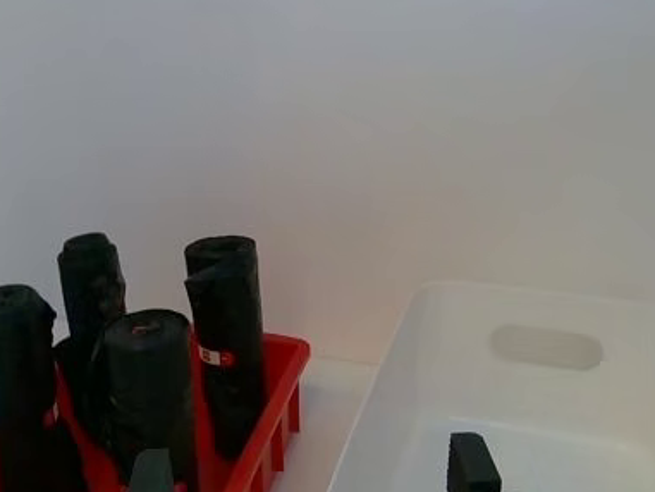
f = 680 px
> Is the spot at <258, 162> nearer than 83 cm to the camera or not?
yes
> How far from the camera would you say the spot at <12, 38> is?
approximately 58 cm
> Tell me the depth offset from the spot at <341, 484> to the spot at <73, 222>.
approximately 32 cm
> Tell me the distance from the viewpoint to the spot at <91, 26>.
approximately 56 cm
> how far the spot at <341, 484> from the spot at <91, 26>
approximately 43 cm
